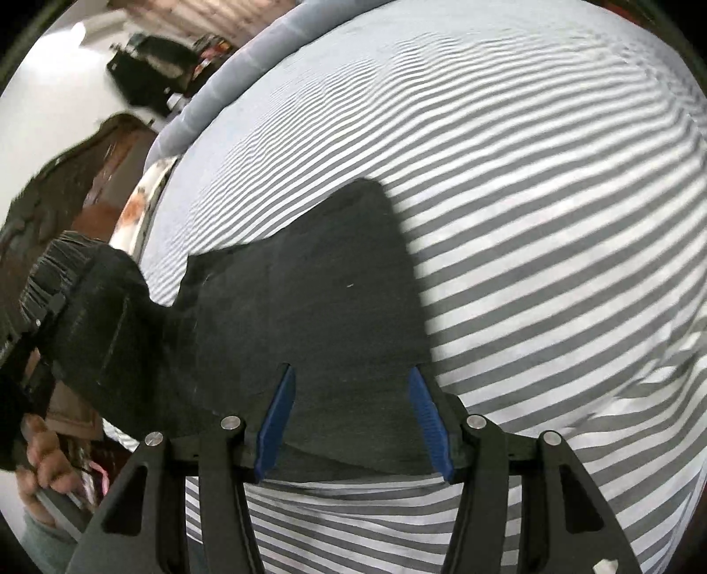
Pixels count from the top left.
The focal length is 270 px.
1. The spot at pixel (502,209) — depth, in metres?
The depth is 0.148 metres.
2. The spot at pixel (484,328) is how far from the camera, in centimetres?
Approximately 13.9 centimetres.
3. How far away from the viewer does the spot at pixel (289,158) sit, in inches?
Depth: 11.7 inches.
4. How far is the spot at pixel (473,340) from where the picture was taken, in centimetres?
The depth is 14.1 centimetres.
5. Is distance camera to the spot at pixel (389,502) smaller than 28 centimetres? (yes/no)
Yes.
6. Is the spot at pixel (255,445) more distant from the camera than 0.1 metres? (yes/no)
No.
